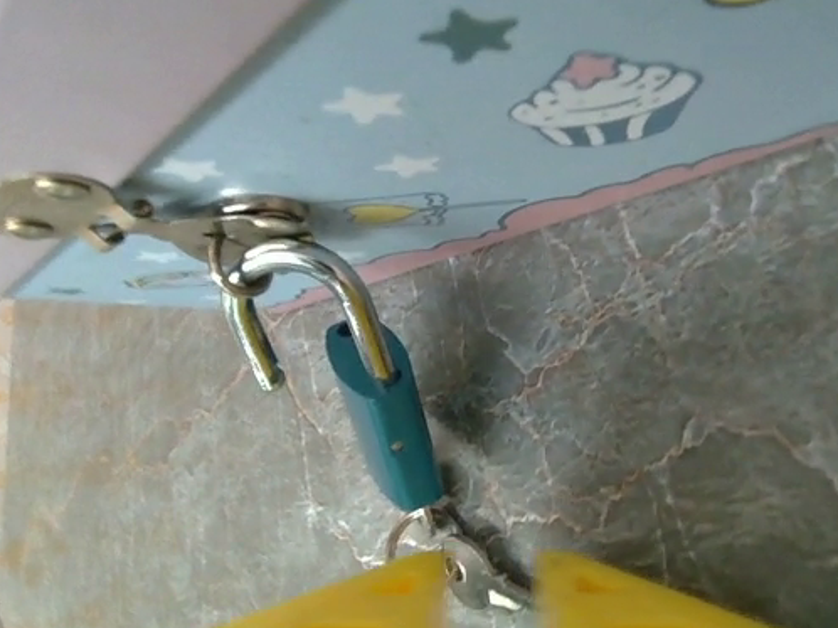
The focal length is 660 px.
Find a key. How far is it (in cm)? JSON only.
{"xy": [480, 585], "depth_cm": 11.2}
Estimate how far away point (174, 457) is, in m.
0.229
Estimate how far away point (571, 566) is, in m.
0.084
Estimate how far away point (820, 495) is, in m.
0.074
